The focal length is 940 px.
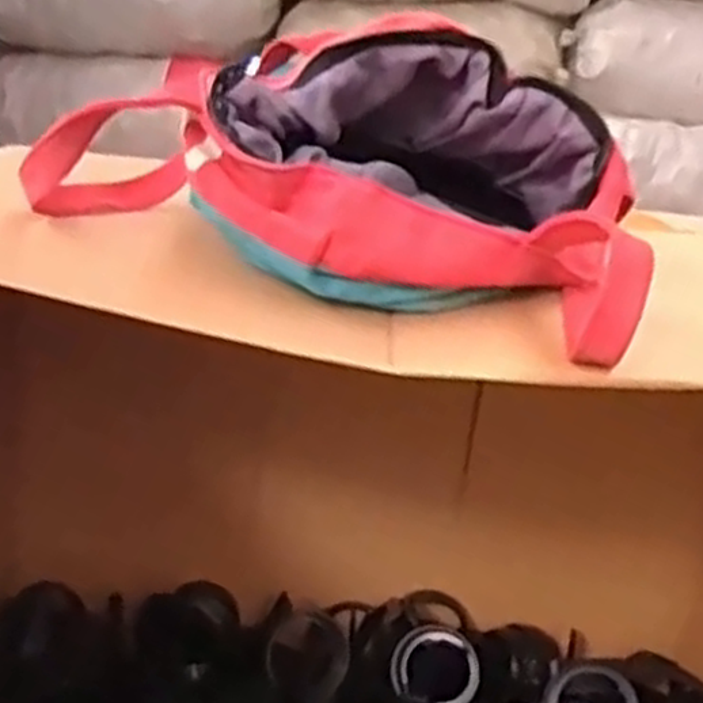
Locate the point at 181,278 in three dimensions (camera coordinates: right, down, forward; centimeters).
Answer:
(-8.6, -3.6, 47.3)

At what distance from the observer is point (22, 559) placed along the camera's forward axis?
81.5 cm

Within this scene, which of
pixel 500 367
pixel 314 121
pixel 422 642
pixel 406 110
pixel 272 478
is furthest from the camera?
pixel 272 478

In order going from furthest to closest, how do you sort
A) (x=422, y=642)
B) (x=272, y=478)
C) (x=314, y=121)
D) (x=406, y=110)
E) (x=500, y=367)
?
(x=272, y=478) → (x=422, y=642) → (x=406, y=110) → (x=314, y=121) → (x=500, y=367)

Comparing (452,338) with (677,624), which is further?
(677,624)

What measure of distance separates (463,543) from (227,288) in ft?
1.525

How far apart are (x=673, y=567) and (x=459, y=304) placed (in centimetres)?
47.0

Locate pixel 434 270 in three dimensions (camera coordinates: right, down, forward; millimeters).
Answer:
(40, -39, 476)

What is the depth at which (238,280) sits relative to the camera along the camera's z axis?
485mm

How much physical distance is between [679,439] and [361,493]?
0.276 meters

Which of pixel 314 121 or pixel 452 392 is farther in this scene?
pixel 452 392

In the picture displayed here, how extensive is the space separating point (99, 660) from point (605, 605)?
0.450m

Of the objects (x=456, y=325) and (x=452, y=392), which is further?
(x=452, y=392)

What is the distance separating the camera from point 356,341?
45.6cm

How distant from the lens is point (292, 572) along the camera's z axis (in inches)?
34.21

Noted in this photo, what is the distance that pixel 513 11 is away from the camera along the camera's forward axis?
109.45 inches

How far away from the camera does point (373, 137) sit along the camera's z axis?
58.3 centimetres

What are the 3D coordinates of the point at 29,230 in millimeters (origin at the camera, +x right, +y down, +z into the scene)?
(-162, -61, 468)

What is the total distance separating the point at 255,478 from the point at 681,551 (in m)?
0.381

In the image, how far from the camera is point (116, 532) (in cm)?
83.3

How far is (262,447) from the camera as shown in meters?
0.847

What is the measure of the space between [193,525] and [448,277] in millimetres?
465

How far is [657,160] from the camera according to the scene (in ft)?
8.949
